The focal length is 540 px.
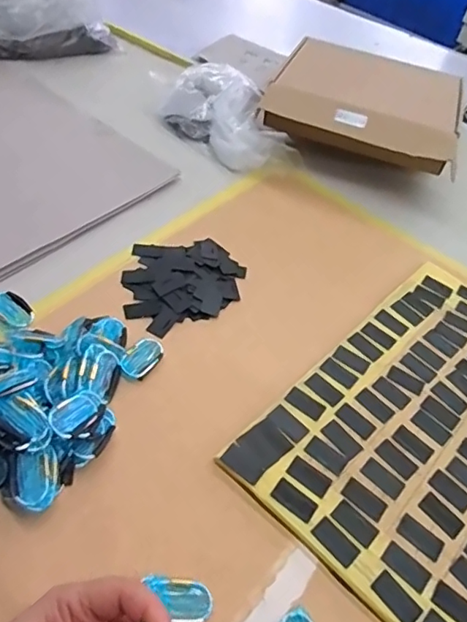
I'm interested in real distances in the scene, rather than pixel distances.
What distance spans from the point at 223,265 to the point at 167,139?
0.335 m

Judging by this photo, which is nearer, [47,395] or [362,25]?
[47,395]

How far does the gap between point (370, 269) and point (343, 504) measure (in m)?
0.368

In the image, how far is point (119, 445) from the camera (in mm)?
525

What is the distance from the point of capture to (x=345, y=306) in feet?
2.349

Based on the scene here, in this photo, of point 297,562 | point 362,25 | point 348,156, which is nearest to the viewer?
point 297,562

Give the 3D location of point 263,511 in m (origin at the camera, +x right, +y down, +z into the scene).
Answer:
(0.028, 0.187, 0.510)

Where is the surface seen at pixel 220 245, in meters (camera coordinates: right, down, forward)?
(-0.019, -0.094, 0.765)

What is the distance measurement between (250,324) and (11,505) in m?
0.331

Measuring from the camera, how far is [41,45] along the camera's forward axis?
990mm

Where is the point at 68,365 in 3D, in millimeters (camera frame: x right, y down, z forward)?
(-166, 55, 535)

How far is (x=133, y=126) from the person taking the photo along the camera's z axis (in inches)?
37.31

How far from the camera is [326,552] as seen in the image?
1.613ft

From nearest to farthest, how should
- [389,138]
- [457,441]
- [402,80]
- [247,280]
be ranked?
1. [457,441]
2. [247,280]
3. [389,138]
4. [402,80]

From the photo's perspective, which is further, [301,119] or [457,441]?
[301,119]

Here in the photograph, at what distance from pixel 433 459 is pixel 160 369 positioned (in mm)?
308

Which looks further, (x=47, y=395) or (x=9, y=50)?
(x=9, y=50)

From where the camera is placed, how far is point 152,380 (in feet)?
1.922

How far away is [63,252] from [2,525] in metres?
0.347

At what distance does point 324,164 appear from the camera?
958mm

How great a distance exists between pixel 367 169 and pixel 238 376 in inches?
20.81

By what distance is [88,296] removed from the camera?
64.5 centimetres

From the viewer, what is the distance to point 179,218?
785mm
